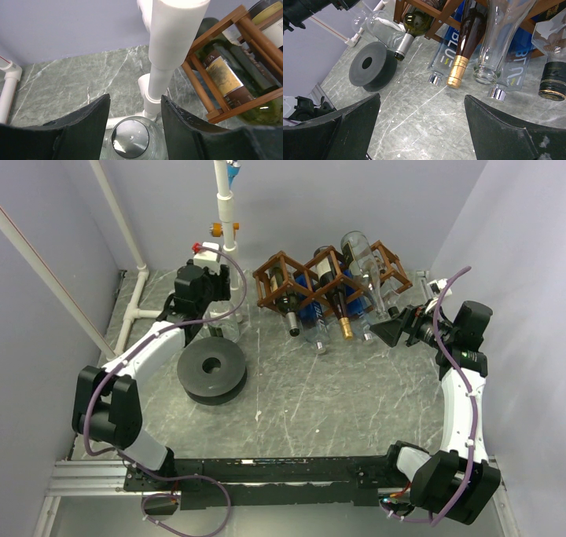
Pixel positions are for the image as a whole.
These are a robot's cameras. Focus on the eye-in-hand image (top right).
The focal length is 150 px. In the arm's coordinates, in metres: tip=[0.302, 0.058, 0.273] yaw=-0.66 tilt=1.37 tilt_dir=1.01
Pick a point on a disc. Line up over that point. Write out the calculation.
Disc: at (378, 61)
Going straight down, the gripper lands at: (472, 130)
Offset right in the picture ≈ -0.297 m
Offset up in the picture ≈ 0.252 m
Picture right, in the arm's axes = (cos(yaw), sin(yaw)) = (cos(-0.66), sin(-0.66)) = (0.790, -0.613)
Picture up, in the arm's axes = (-sin(yaw), cos(yaw)) = (0.613, 0.790)
Move = offset right · picture right + offset up · picture up = -0.297 · (0.790, -0.613) + 0.252 · (0.613, 0.790) = (-0.080, 0.381) m
Goal = tip + move = (0.302, 0.058) + (-0.080, 0.381) = (0.222, 0.439) m
Distance to move = √((-0.080)² + 0.381²) = 0.389 m
Lined up to begin with (within 0.02 m)? 0.389 ≥ 0.02, so no
